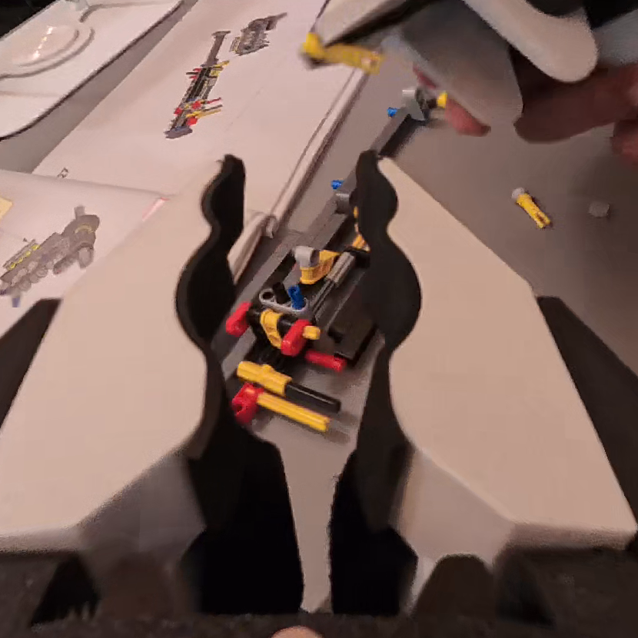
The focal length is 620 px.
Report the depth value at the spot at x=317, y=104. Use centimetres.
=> 36.3
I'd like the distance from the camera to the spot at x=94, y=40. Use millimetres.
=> 504
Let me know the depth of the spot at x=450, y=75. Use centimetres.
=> 17.8
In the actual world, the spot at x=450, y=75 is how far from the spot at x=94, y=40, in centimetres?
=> 43.7
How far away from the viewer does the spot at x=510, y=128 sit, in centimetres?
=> 31.3
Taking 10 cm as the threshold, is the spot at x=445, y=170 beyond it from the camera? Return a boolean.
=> true
